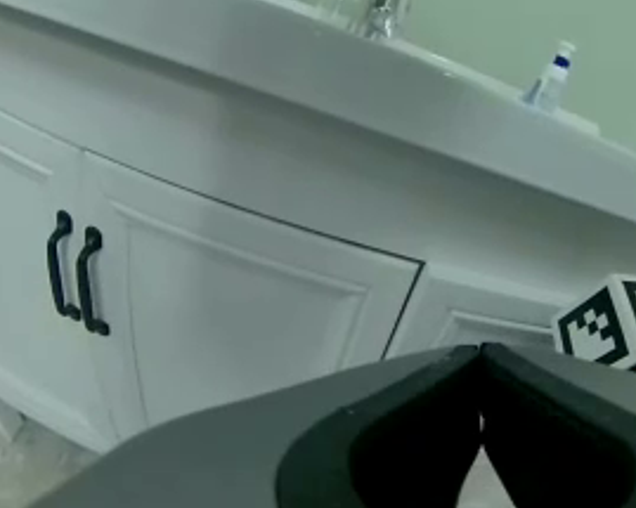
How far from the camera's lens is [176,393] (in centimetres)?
41.5

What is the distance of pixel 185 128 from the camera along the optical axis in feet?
0.871

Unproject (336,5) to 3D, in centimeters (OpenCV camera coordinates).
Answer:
(0.1, -39.6, 51.3)

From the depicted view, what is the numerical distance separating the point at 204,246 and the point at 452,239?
19.8cm

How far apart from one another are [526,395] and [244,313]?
28.4cm

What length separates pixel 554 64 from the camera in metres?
0.466

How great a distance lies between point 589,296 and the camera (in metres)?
0.193

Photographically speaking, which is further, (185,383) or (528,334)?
(185,383)

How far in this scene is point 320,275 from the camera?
300 millimetres

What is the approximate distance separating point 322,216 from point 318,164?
0.040 m

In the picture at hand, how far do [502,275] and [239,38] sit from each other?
255 mm

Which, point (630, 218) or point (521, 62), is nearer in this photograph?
point (630, 218)

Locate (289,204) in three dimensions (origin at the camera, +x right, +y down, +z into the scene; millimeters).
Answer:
(-21, -36, 276)

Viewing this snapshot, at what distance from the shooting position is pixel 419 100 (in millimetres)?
184

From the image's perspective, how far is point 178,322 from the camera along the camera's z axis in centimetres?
35.8

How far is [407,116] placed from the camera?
190 millimetres

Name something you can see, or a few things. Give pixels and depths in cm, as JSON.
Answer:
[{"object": "cupboard doors", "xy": [173, 294], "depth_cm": 34.3}]
